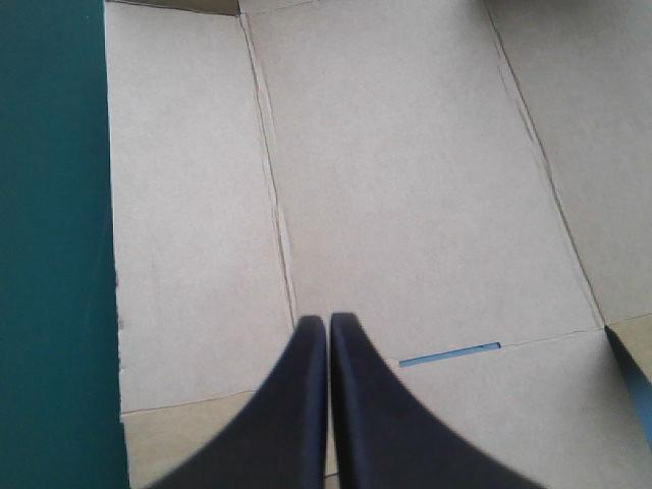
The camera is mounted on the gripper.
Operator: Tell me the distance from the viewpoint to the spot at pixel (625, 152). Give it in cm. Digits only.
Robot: 31.2
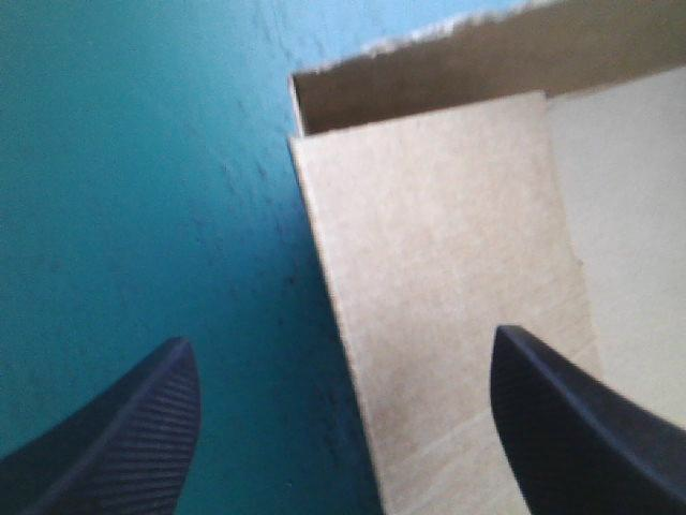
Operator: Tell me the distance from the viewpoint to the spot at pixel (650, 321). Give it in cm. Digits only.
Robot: 24.3
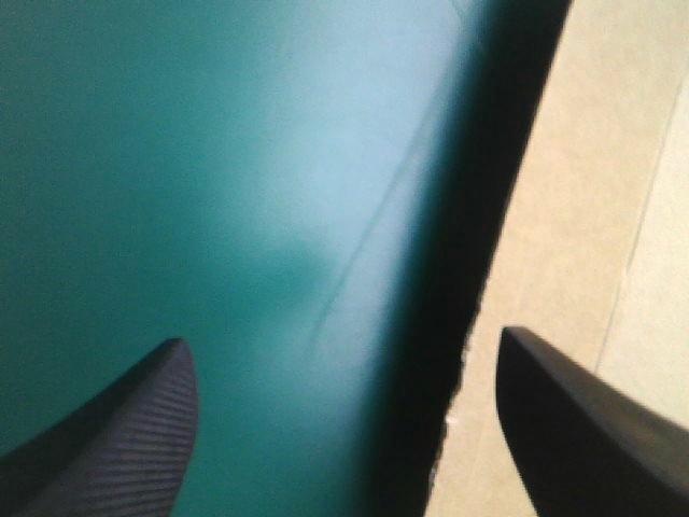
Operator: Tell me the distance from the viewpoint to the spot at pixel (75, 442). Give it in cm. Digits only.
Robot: 7.7
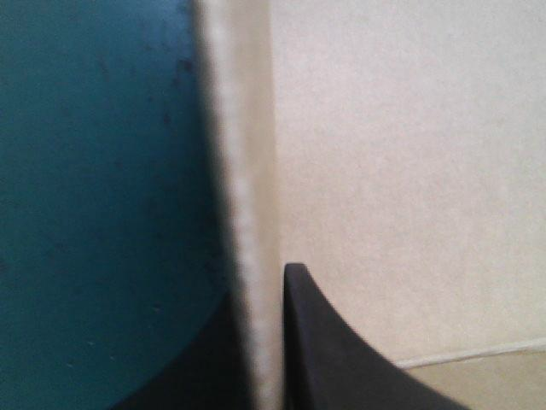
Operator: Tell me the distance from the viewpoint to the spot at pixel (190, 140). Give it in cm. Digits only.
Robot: 14.8
